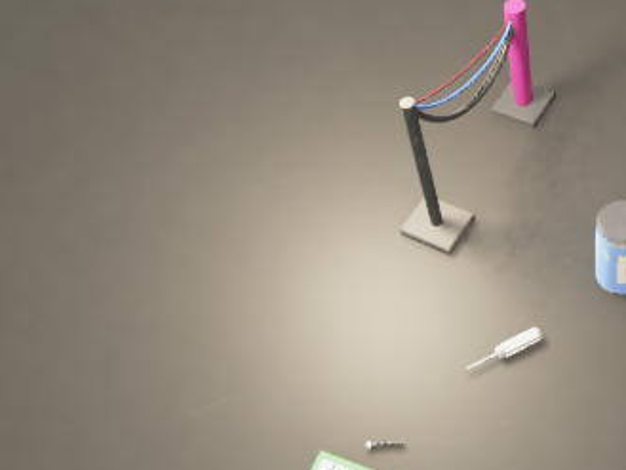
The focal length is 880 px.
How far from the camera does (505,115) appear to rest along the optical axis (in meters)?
1.287

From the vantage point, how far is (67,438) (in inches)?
46.30

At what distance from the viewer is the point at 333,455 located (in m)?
1.046

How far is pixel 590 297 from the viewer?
108.6 cm
